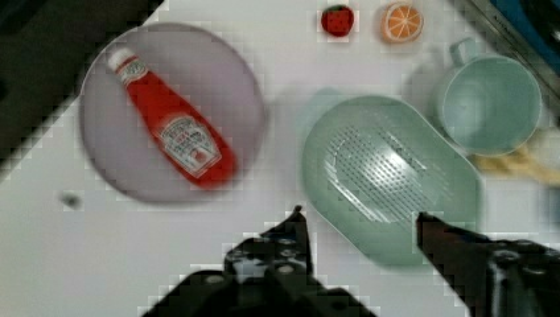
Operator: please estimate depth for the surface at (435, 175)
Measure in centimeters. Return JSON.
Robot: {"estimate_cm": 54.9}
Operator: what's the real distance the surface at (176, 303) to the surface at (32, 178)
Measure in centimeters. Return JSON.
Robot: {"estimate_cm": 58.2}
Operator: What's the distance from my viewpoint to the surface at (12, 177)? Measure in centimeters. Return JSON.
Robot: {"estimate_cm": 57.3}
